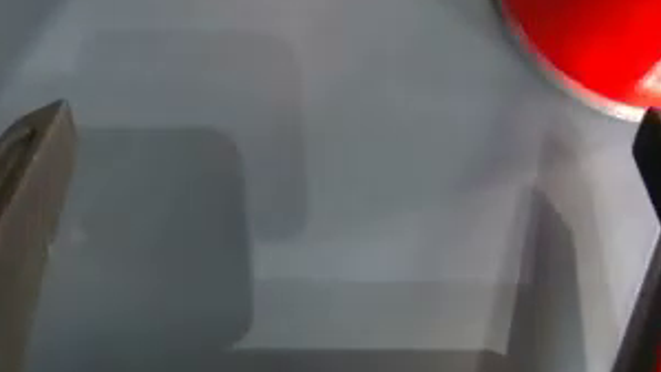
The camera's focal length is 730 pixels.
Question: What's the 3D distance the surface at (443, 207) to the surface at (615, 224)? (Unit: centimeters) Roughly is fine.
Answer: Roughly 4 centimetres

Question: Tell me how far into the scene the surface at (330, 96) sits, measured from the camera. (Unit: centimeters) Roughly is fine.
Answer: Roughly 15 centimetres

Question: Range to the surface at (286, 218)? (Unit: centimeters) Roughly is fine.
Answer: Roughly 14 centimetres

